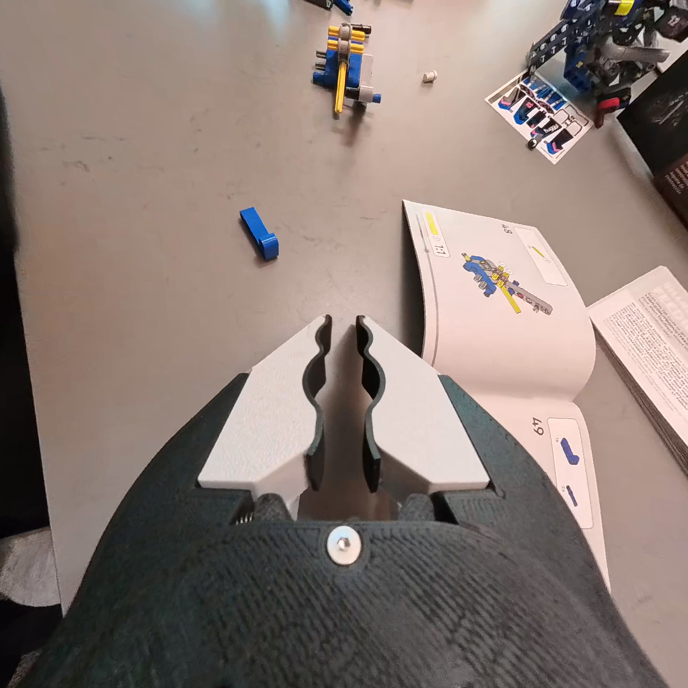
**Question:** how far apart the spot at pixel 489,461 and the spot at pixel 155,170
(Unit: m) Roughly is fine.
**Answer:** approx. 0.21 meters

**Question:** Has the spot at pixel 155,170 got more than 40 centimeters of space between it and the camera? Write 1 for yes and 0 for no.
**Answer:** 0

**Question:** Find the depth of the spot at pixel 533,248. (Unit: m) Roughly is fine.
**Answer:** approx. 0.19 meters

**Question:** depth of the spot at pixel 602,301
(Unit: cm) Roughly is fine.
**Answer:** approx. 20 centimeters

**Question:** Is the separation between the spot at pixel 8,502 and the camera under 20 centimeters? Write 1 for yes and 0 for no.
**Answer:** 1

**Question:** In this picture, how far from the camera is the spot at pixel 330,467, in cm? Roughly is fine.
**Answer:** approx. 14 centimeters

